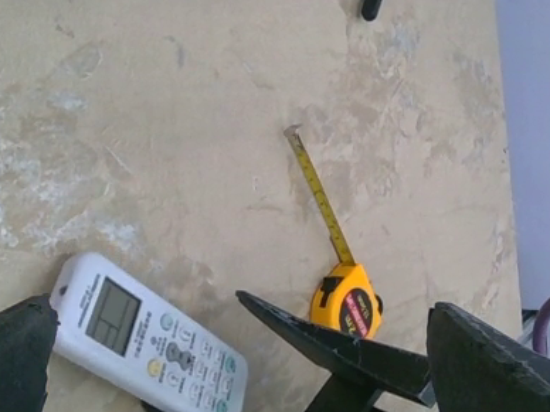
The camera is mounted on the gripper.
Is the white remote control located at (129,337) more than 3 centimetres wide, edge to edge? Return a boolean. True
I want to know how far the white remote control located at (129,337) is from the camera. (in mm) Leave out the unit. 291
